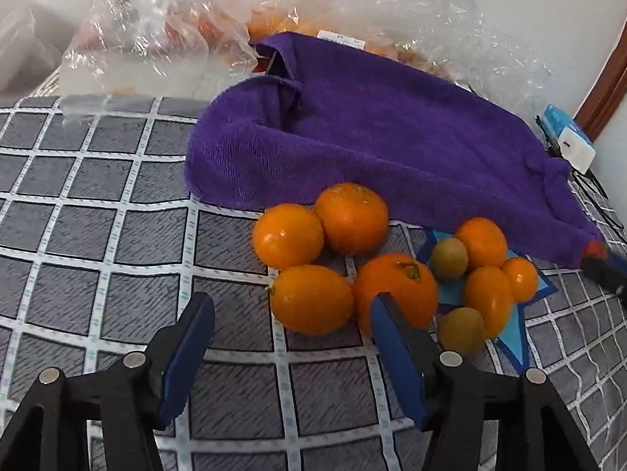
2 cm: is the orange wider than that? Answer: Yes
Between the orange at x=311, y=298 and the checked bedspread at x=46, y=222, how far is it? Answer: Approx. 14.9 cm
